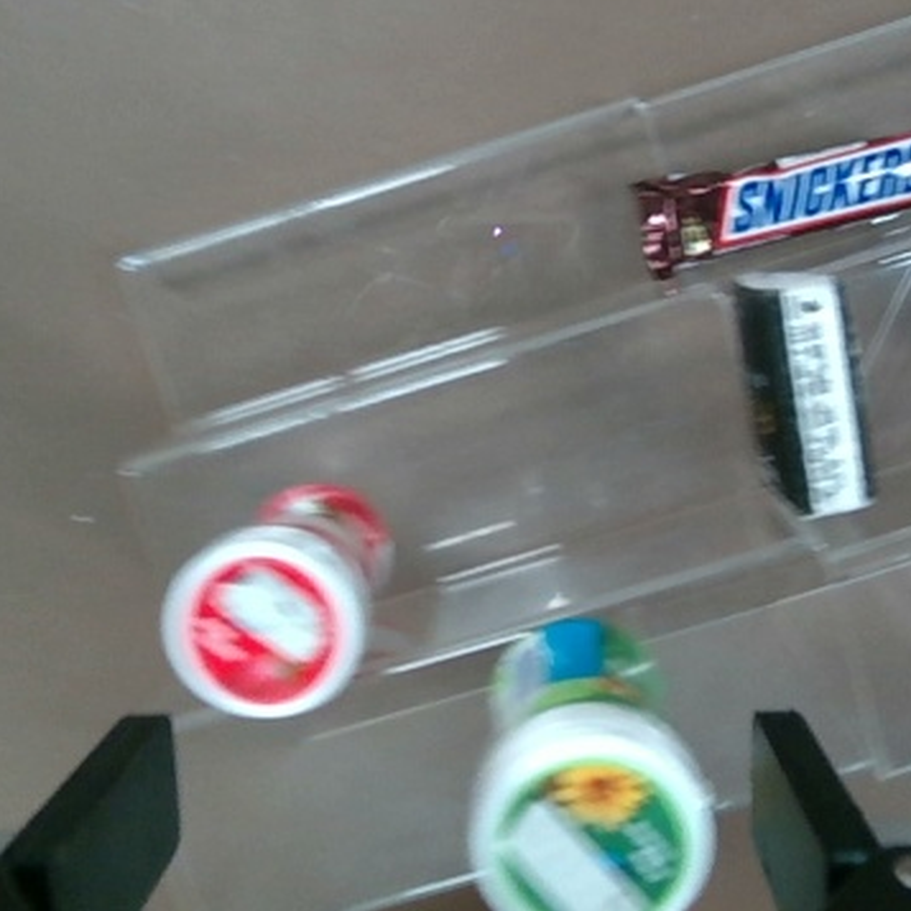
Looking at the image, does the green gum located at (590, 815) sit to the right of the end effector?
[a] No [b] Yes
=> b
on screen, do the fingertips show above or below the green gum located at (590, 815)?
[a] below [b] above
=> b
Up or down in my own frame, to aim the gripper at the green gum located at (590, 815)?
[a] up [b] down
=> b
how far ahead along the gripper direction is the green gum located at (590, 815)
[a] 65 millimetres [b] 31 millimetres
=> a
